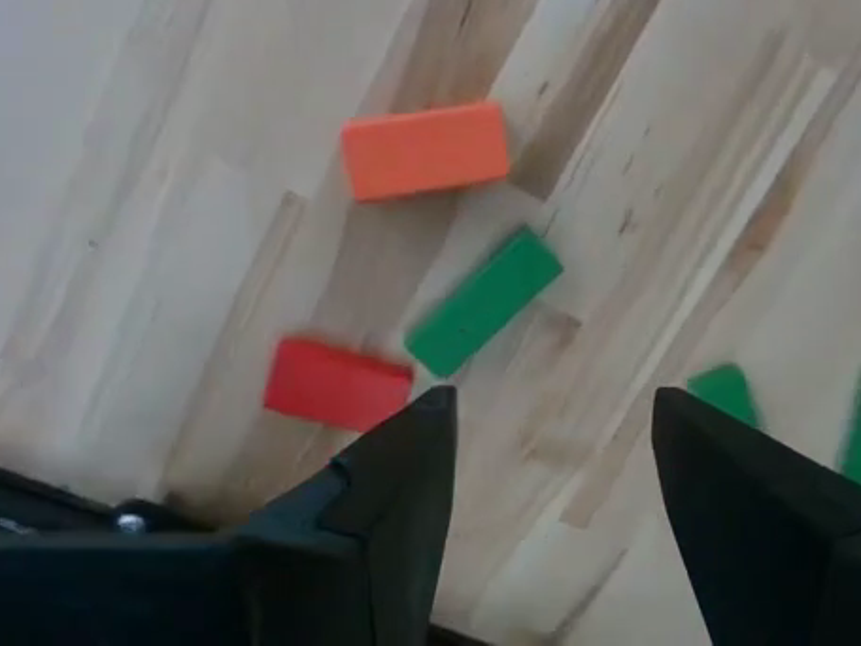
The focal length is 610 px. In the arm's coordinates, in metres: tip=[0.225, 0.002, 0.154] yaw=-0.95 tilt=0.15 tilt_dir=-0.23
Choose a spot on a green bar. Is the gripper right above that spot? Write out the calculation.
Green bar: at (484, 301)
Spot straight below the gripper: (493, 265)
Error right in the picture ≈ -0.005 m
Error up in the picture ≈ -0.015 m
Picture right, in the arm's axes = (cos(yaw), sin(yaw)) = (cos(-0.95), sin(-0.95)) = (0.582, -0.813)
Picture up, in the arm's axes = (-sin(yaw), cos(yaw)) = (0.813, 0.582)
Move = error right · picture right + error up · picture up = -0.005 · (0.582, -0.813) + (-0.015) · (0.813, 0.582) = (-0.015, -0.005) m
New position = tip + move = (0.225, 0.002) + (-0.015, -0.005) = (0.210, -0.003) m
Length of the move = √((-0.015)² + (-0.005)²) = 0.016 m
Lined up (within 0.02 m)? 0.016 < 0.02, so yes
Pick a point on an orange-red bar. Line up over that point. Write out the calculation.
Orange-red bar: at (425, 148)
Spot straight below the gripper: (493, 265)
Error right in the picture ≈ -0.027 m
Error up in the picture ≈ 0.050 m
Picture right, in the arm's axes = (cos(yaw), sin(yaw)) = (cos(-0.95), sin(-0.95)) = (0.582, -0.813)
Picture up, in the arm's axes = (-sin(yaw), cos(yaw)) = (0.813, 0.582)
Move = error right · picture right + error up · picture up = -0.027 · (0.582, -0.813) + 0.050 · (0.813, 0.582) = (0.025, 0.051) m
New position = tip + move = (0.225, 0.002) + (0.025, 0.051) = (0.250, 0.053) m
Length of the move = √(0.025² + 0.051²) = 0.057 m
Lined up to begin with (within 0.02 m)? 0.057 ≥ 0.02, so no
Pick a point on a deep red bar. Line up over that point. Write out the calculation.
Deep red bar: at (338, 382)
Spot straight below the gripper: (493, 265)
Error right in the picture ≈ -0.069 m
Error up in the picture ≈ -0.050 m
Picture right, in the arm's axes = (cos(yaw), sin(yaw)) = (cos(-0.95), sin(-0.95)) = (0.582, -0.813)
Picture up, in the arm's axes = (-sin(yaw), cos(yaw)) = (0.813, 0.582)
Move = error right · picture right + error up · picture up = -0.069 · (0.582, -0.813) + (-0.050) · (0.813, 0.582) = (-0.081, 0.027) m
New position = tip + move = (0.225, 0.002) + (-0.081, 0.027) = (0.144, 0.029) m
Length of the move = √((-0.081)² + 0.027²) = 0.085 m
Lined up to begin with (within 0.02 m)? 0.085 ≥ 0.02, so no
